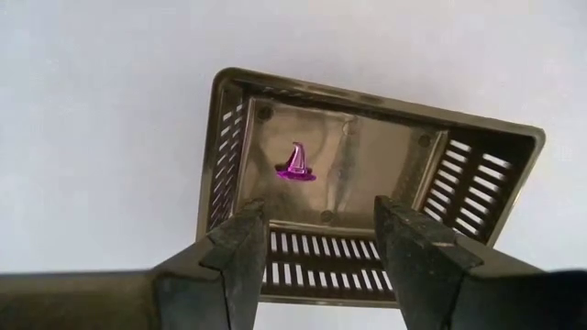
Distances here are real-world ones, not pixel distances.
Measure the straight-line distance from pixel (257, 86) to pixel (235, 308).
=> Roughly 8.7 cm in a straight line.
In this image, which is closer: pixel (235, 308) or pixel (76, 82)?
=> Should be pixel (235, 308).
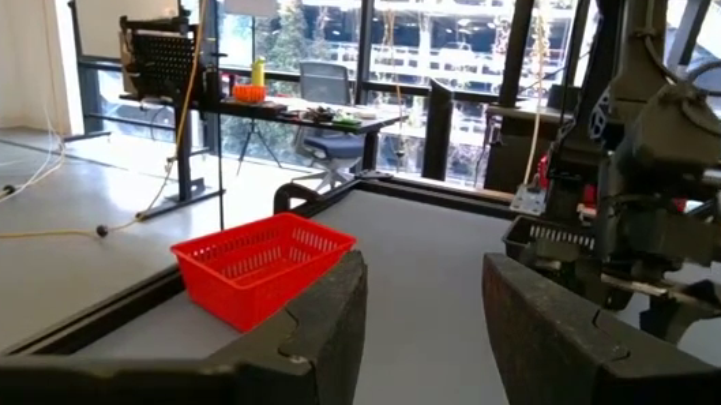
Measure the straight-line distance from pixel (703, 139) to pixel (198, 205).
=> Roughly 312.5 cm in a straight line.
In this image, which is closer: pixel (466, 355) or pixel (703, 139)?
=> Should be pixel (703, 139).
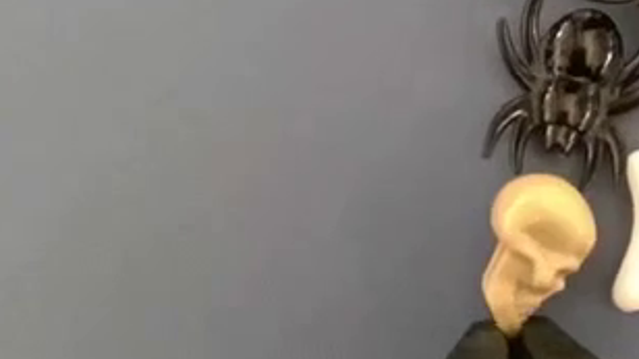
Measure the straight-line distance from pixel (9, 69) to pixel (254, 306).
=> Roughly 5.9 cm in a straight line.
In this image, which is closer: pixel (430, 210) or pixel (9, 69)?
=> Should be pixel (430, 210).
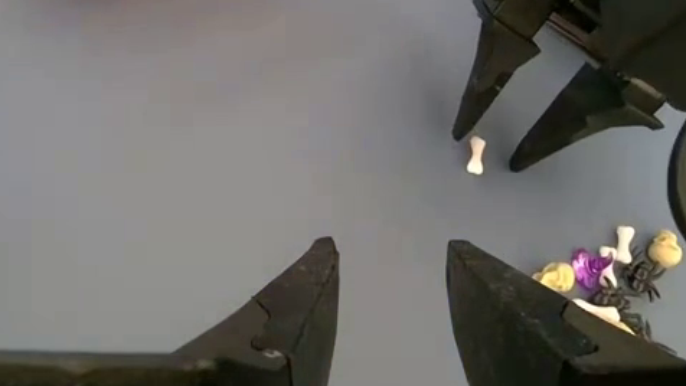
Measure the straight-line distance from pixel (154, 219) to pixel (5, 105).
=> Roughly 8.9 cm in a straight line.
